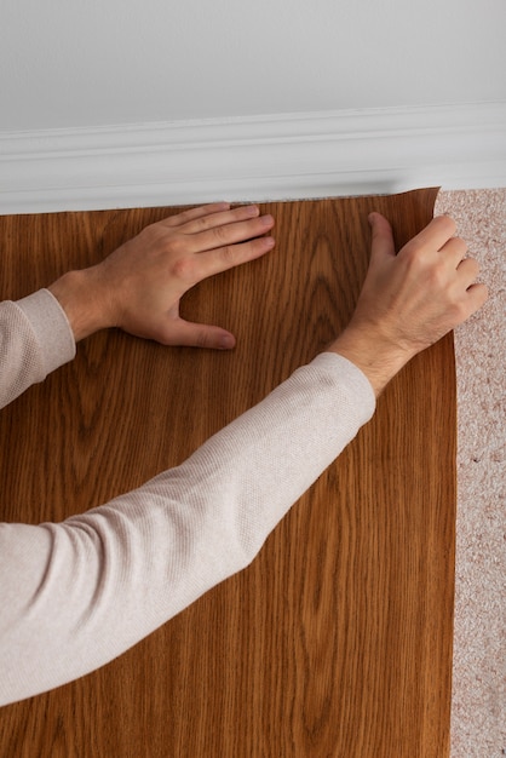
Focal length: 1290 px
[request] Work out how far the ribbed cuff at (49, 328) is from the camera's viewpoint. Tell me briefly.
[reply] From where the picture was taken, the ribbed cuff at (49, 328) is about 122 cm away.
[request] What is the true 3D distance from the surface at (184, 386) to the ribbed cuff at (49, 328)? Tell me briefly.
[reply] The straight-line distance between the surface at (184, 386) and the ribbed cuff at (49, 328) is 15 cm.
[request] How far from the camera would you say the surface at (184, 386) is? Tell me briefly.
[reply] Relative to the camera, the surface at (184, 386) sits at a depth of 127 cm.
